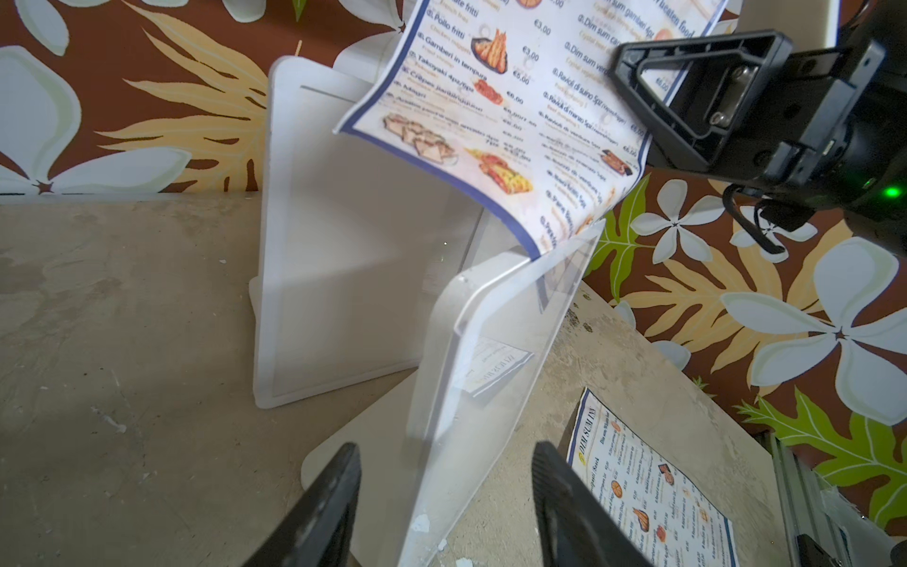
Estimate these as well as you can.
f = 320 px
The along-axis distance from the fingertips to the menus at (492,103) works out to 12 centimeters.
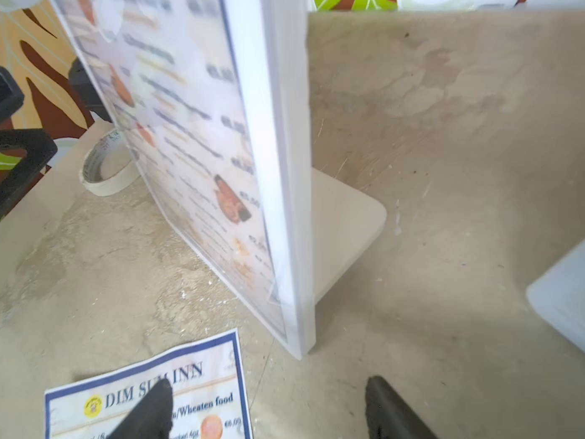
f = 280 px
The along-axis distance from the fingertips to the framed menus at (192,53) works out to 2 centimeters.
